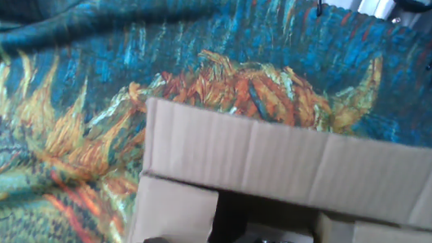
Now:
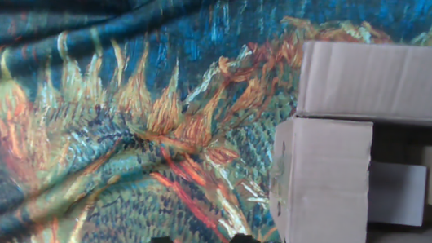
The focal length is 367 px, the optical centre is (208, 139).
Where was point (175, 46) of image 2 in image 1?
[86, 64]
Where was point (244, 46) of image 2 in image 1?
[158, 74]
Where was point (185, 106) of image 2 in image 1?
[87, 129]
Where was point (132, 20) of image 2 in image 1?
[34, 33]
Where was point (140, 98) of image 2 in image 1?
[43, 114]
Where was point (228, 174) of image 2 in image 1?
[125, 207]
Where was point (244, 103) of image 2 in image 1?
hidden
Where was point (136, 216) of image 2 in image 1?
[25, 236]
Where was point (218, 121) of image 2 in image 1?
[117, 151]
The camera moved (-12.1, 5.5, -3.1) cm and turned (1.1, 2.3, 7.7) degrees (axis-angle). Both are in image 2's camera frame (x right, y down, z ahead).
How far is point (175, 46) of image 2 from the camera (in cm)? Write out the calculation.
In image 1: (86, 64)
Lens distortion: small
Corrected for the turn = (86, 64) rotated by (-1.1, -2.3, -7.7) degrees = (61, 88)
Parallax in x = 61 − 175 = -114 px
Pixels from centre = 61 − 208 = -147 px
Depth = (focal length × move right − pixels from centre × move ahead) / parallax = (367 × (-12.1) − (-147) × (-3.1)) / (-114) = (-4440.7 − 455.7) / (-114) = -4896.4 / (-114) = 43.0 cm
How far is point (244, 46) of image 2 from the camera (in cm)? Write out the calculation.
In image 1: (158, 74)
Lens distortion: small
Corrected for the turn = (158, 74) rotated by (-1.1, -2.3, -7.7) degrees = (135, 89)
Parallax in x = 135 − 244 = -109 px
Pixels from centre = 135 − 208 = -73 px
Depth = (focal length × move right − pixels from centre × move ahead) / parallax = (367 × (-12.1) − (-73) × (-3.1)) / (-109) = (-4440.7 − 226.3) / (-109) = -4667 / (-109) = 42.8 cm
